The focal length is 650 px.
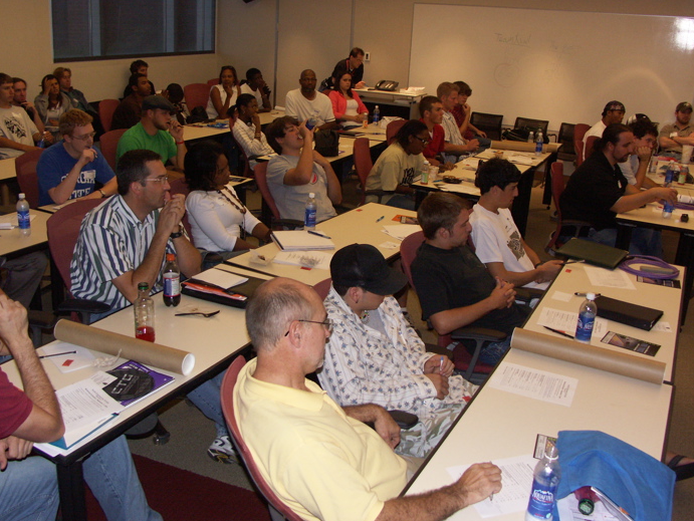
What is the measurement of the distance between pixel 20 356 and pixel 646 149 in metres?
5.54

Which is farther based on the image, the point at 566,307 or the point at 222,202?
the point at 222,202

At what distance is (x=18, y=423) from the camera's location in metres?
1.82

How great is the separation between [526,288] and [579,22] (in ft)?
24.0

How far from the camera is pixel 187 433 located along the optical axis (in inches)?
138

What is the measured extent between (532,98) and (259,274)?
796 cm

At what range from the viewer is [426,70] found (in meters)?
10.8

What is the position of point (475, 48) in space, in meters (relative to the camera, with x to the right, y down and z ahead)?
(2.04, -3.37, 10.38)

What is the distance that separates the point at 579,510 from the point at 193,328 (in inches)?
67.0

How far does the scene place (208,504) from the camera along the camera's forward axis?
2.99 meters

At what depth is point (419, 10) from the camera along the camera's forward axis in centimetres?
1063

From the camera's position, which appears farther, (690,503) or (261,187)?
(261,187)

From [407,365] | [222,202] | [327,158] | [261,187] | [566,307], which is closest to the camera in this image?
[407,365]

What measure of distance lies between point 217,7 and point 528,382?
1122cm

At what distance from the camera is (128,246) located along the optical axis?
3254mm

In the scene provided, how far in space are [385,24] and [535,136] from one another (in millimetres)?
3386

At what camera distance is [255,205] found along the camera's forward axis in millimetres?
7618

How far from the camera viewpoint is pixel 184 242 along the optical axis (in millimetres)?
3508

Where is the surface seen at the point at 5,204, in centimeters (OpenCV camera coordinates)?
(-318, -52, 592)

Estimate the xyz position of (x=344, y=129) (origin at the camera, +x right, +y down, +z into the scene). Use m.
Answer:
(-0.03, -1.67, 8.32)

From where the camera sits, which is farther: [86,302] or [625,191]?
[625,191]

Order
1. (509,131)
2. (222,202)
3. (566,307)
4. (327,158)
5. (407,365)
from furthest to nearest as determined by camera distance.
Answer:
(509,131) > (327,158) > (222,202) > (566,307) > (407,365)

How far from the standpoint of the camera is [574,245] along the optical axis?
4160mm
